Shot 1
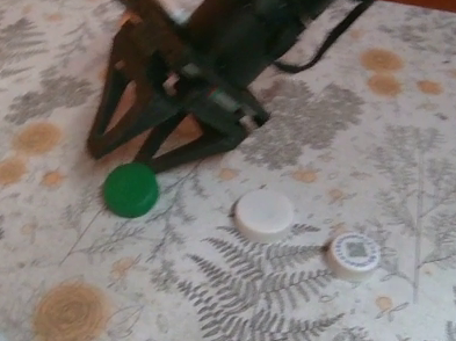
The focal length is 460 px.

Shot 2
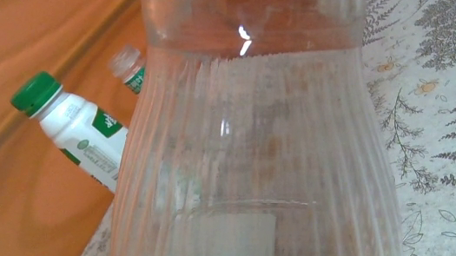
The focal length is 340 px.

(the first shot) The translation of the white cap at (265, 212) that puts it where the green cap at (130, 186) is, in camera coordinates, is 9.1 centimeters to the left, 1.8 centimeters up and 1.3 centimeters forward.
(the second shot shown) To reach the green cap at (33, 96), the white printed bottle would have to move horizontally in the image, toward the left.
